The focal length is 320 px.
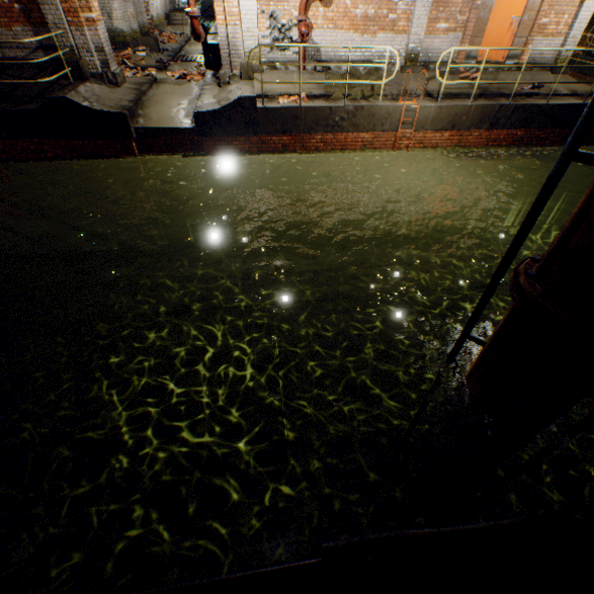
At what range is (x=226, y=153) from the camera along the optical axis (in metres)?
9.57

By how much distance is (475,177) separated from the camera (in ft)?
36.2

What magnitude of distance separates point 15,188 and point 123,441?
7.83 meters

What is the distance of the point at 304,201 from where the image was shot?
1091 cm

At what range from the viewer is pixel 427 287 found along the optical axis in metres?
11.2

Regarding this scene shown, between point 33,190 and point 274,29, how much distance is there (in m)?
8.37

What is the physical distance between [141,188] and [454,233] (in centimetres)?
1107

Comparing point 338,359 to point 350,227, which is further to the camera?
point 350,227

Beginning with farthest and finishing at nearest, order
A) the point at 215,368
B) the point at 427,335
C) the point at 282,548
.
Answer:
1. the point at 427,335
2. the point at 215,368
3. the point at 282,548

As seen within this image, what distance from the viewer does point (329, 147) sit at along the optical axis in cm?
978

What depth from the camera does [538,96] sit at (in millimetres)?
10211

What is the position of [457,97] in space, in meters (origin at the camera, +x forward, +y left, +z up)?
(9.97, -5.00, 6.17)

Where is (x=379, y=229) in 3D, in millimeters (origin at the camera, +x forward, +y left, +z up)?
(12024, -3117, 2523)

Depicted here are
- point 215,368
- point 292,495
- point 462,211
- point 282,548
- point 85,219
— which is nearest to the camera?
point 282,548

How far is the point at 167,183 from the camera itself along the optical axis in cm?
1017

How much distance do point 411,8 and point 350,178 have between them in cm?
499

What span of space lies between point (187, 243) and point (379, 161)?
23.1 ft

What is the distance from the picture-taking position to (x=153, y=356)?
30.9ft

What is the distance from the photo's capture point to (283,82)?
28.0 ft

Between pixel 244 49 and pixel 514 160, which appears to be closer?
pixel 244 49

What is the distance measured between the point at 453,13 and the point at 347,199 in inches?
242

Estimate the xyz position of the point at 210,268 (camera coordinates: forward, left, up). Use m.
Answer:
(11.36, 2.96, 0.98)

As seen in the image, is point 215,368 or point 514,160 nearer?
point 215,368
